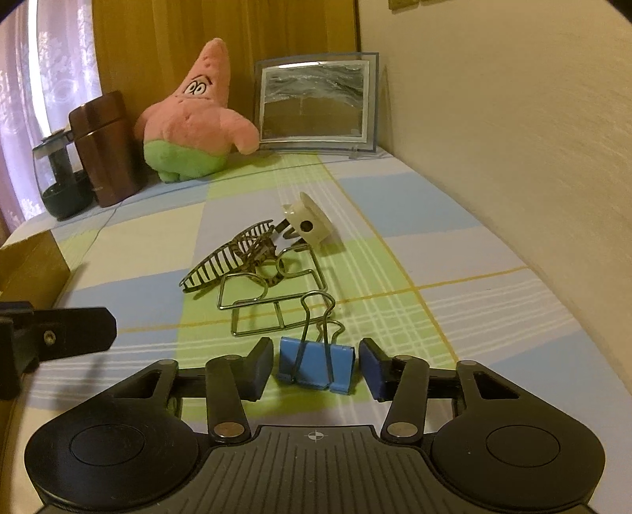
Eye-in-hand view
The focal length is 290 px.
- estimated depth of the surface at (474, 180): 27.3 centimetres
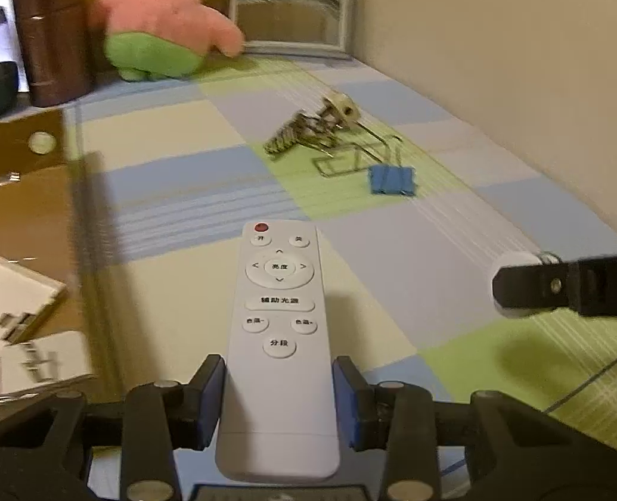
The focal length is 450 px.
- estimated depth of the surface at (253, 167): 41.5 centimetres
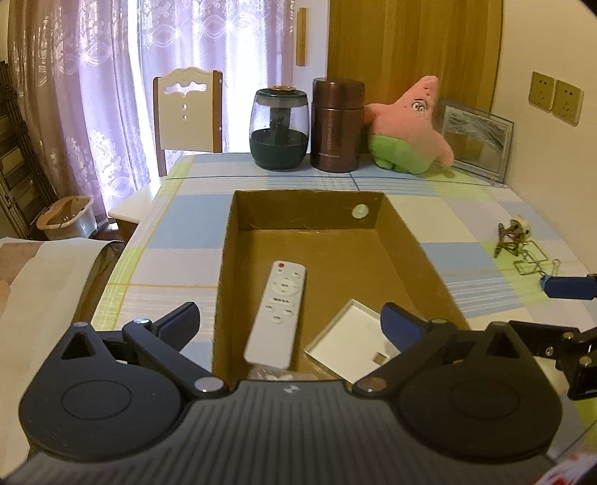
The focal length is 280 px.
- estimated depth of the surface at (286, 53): 117.3 centimetres
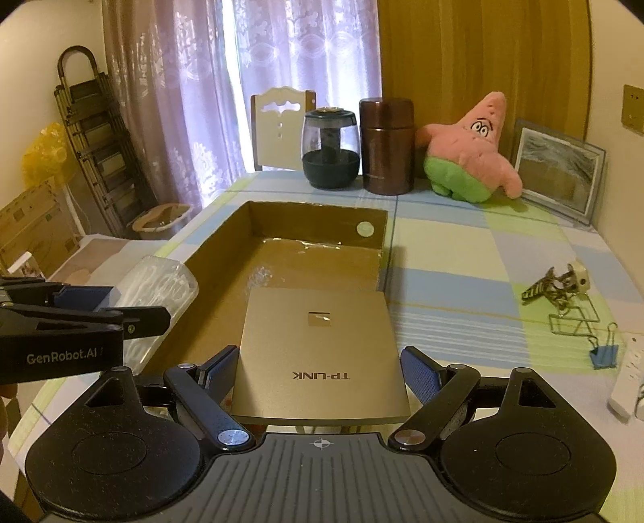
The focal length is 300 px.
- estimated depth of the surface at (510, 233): 43.8 centimetres
